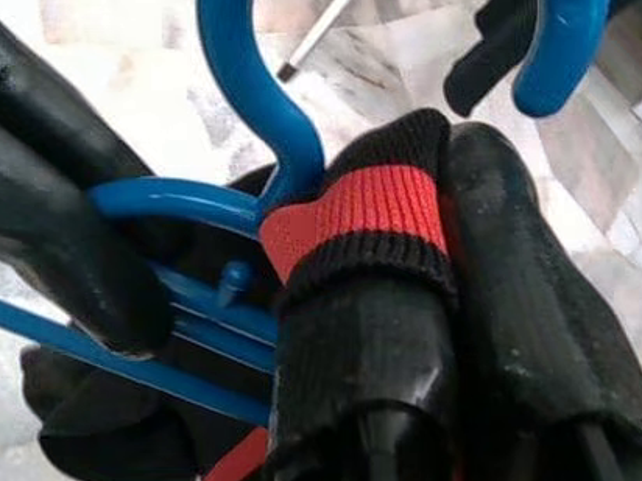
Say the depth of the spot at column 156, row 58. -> The spot at column 156, row 58 sits about 102.3 centimetres away.
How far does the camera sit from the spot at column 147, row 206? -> I'd say 12.9 centimetres.
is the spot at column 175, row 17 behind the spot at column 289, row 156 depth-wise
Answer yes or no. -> yes
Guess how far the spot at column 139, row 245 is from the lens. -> The depth is 13.7 centimetres.
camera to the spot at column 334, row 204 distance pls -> I'd say 6.7 centimetres.
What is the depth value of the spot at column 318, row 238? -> Approximately 6.4 centimetres.
